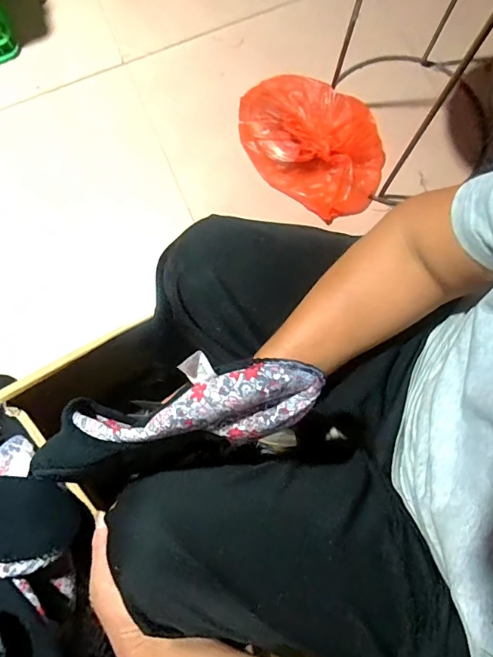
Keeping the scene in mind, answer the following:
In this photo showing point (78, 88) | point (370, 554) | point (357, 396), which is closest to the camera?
point (370, 554)

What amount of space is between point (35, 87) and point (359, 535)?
112.8 cm

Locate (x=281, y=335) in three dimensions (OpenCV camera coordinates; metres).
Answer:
(0.034, 0.004, 0.445)

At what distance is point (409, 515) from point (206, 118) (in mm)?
900

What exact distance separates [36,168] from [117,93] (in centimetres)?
27.7

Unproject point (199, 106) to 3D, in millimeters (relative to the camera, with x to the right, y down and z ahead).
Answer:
(-108, -512, 996)

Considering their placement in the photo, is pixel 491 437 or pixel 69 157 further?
pixel 69 157

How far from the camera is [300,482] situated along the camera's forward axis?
1.440ft

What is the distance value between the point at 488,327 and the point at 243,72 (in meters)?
0.909

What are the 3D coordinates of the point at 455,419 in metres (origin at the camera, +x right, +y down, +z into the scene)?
(0.168, 0.071, 0.370)

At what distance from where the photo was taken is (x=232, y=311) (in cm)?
46.1

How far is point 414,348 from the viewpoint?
0.450 metres

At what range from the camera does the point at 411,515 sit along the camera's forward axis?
0.419 metres

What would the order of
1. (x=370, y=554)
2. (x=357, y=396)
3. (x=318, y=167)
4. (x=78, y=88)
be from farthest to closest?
(x=78, y=88) → (x=318, y=167) → (x=357, y=396) → (x=370, y=554)

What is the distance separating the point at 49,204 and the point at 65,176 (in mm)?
82

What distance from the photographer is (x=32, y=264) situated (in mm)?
1136

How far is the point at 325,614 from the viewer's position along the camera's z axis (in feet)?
1.236

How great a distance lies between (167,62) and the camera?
99.4 centimetres

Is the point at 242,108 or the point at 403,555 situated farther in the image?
the point at 242,108

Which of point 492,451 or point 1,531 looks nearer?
point 492,451

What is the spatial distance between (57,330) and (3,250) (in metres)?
0.260

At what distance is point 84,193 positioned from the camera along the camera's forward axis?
110.8cm

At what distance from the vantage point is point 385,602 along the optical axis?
0.378 meters
